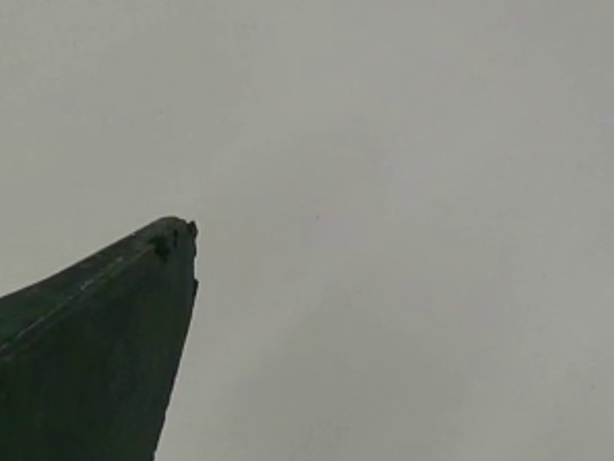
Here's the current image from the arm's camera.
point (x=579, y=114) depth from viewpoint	511 mm.
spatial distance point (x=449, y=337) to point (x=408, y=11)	228 mm.
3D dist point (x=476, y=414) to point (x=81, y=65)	310 mm.
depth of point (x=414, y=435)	427 mm.
